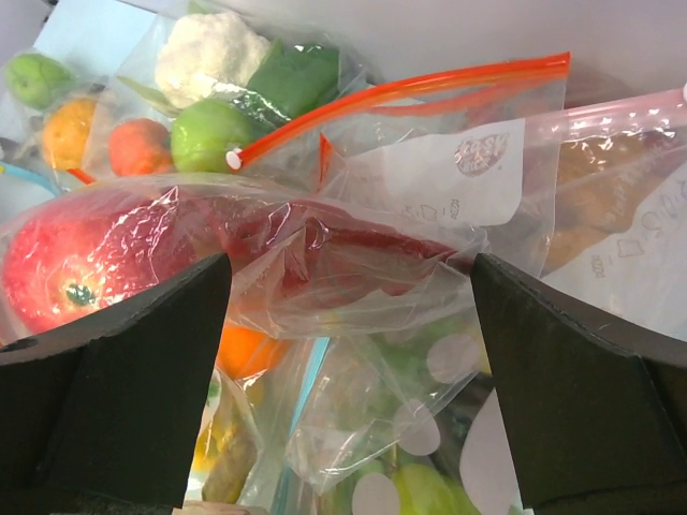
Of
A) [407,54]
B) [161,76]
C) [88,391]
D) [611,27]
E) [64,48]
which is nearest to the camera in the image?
[88,391]

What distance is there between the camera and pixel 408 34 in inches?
9.21

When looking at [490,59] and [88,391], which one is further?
[490,59]

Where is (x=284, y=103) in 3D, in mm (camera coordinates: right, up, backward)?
(-48, 114, -284)

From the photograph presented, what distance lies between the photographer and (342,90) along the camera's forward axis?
293mm

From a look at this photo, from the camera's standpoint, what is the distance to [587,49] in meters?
0.188

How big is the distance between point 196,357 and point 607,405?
0.100 metres

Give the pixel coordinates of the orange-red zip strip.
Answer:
(408, 91)

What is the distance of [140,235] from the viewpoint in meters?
0.153

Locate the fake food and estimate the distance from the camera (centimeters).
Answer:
(82, 264), 15.7 centimeters

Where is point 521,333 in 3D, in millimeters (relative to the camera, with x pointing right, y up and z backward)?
(43, -16, -112)

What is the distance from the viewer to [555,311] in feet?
0.319

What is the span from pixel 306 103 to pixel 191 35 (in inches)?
5.06

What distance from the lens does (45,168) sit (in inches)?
17.54

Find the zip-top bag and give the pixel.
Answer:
[355, 274]

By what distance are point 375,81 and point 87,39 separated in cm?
41.1

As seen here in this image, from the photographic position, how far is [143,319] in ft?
0.311

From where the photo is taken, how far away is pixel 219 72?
0.320 metres

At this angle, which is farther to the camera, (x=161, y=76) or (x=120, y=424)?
(x=161, y=76)

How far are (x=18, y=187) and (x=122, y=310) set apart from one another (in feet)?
1.802
